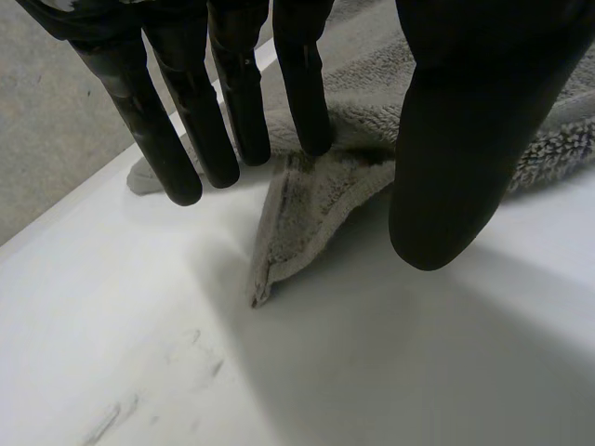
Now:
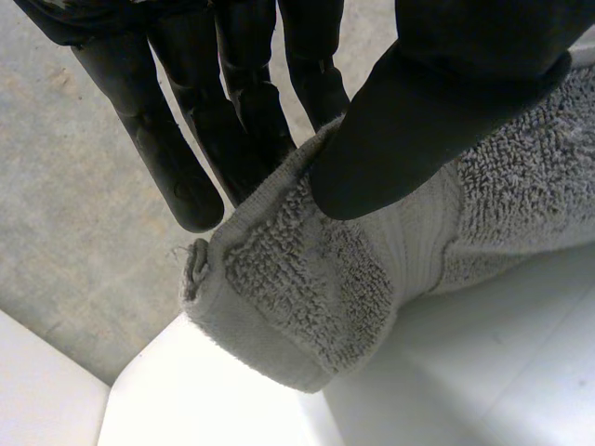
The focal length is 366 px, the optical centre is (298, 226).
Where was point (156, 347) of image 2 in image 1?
[10, 244]
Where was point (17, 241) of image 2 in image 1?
out of view
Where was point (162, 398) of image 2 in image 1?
out of view
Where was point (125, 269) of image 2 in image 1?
out of view
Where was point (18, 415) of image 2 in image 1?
out of view
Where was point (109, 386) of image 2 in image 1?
out of view
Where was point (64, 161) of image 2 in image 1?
out of view
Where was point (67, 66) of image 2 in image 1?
out of view
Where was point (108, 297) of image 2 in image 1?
out of view
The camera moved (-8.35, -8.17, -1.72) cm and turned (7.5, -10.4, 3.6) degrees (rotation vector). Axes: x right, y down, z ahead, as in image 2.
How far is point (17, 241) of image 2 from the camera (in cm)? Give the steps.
In image 1: out of view, so can't triangulate
Depth by eye ≈ 57.5 cm
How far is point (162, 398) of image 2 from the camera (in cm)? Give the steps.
In image 1: out of view, so can't triangulate
Depth by eye ≈ 47.2 cm
